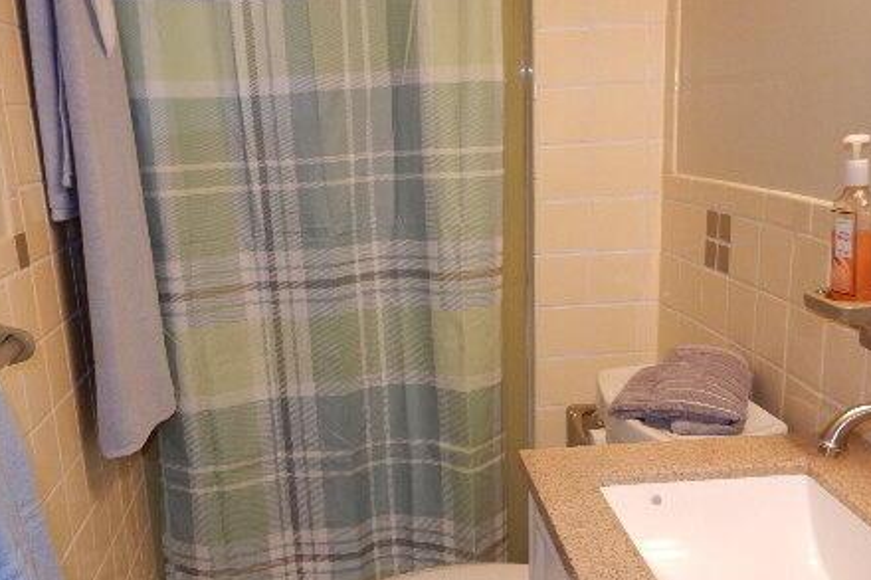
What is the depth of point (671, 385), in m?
1.535
